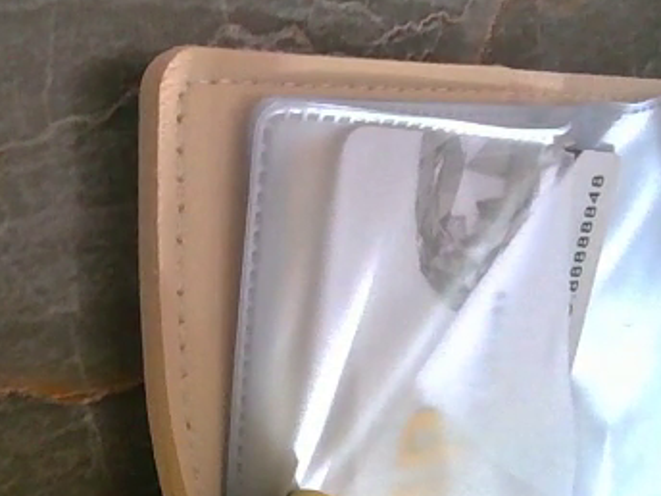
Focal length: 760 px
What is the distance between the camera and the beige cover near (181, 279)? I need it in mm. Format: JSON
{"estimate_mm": 82}
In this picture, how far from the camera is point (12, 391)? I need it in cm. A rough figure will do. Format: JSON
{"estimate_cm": 7}
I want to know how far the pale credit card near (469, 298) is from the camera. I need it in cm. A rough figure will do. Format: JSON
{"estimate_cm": 11}
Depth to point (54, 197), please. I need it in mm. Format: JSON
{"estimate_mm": 75}
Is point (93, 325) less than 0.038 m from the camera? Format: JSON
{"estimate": false}
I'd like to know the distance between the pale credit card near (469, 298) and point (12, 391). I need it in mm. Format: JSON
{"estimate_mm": 60}
